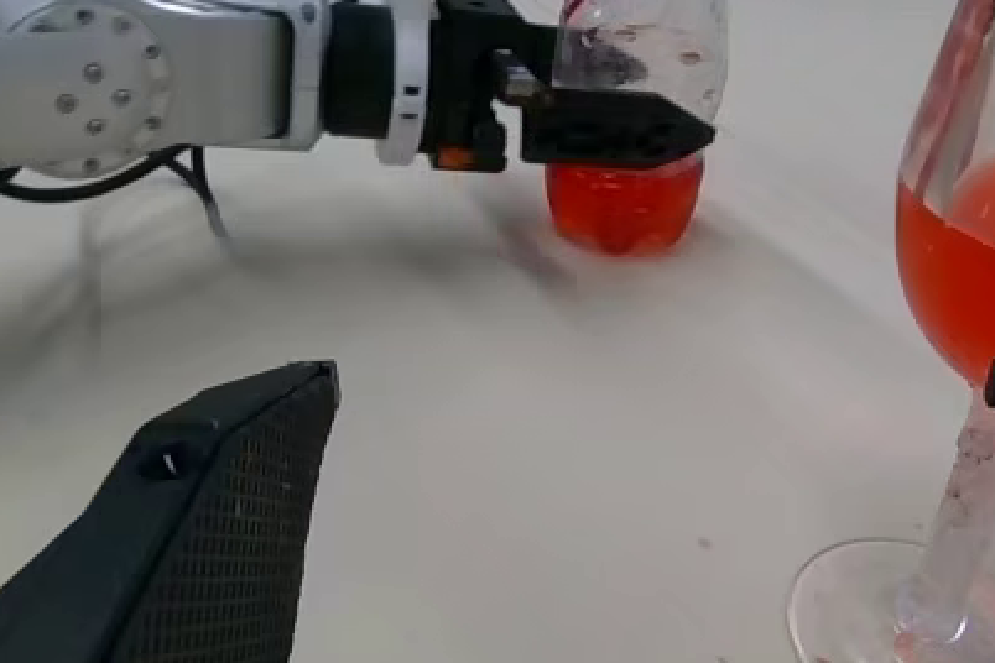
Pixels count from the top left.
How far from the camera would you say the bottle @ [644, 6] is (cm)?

Somewhere near 34.4 centimetres.

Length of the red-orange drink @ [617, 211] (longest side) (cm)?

About 5.8 centimetres, I think.

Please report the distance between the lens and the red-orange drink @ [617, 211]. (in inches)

Depth: 15.2 inches.

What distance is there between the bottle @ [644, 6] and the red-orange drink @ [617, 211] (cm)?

roughly 8.0 centimetres

